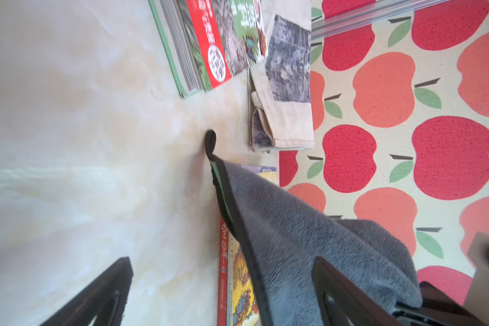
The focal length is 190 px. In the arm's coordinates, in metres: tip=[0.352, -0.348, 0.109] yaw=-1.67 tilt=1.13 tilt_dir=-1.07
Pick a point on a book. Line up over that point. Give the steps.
Book: pixel (211, 28)
Spot straight below the gripper: (116, 234)
Gap right in the picture ≈ 0.078 m
Gap up in the picture ≈ 0.191 m
Picture right, in the arm's axes = (cos(yaw), sin(yaw)) = (cos(-1.67), sin(-1.67)) = (-0.099, -0.995)
Picture up, in the arm's axes = (-sin(yaw), cos(yaw)) = (0.995, -0.099)
Move = gap right × picture right + gap up × picture up = 0.078 × (-0.099, -0.995) + 0.191 × (0.995, -0.099) = (0.182, -0.097) m
New position = tip + move = (0.352, -0.348) + (0.182, -0.097) = (0.534, -0.445) m
Distance to move = √(0.182² + (-0.097)²) = 0.206 m
Lined up before the move (within 0.02 m)? 0.206 ≥ 0.02, so no
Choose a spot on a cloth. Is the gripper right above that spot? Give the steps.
Cloth: pixel (364, 250)
Spot straight below the gripper: (116, 234)
Gap right in the picture ≈ 0.110 m
Gap up in the picture ≈ -0.017 m
Picture right, in the arm's axes = (cos(yaw), sin(yaw)) = (cos(-1.67), sin(-1.67)) = (-0.099, -0.995)
Picture up, in the arm's axes = (-sin(yaw), cos(yaw)) = (0.995, -0.099)
Move = gap right × picture right + gap up × picture up = 0.110 × (-0.099, -0.995) + (-0.017) × (0.995, -0.099) = (-0.028, -0.108) m
New position = tip + move = (0.352, -0.348) + (-0.028, -0.108) = (0.324, -0.456) m
Distance to move = √((-0.028)² + (-0.108)²) = 0.112 m
Lined up (within 0.02 m)? 0.112 ≥ 0.02, so no
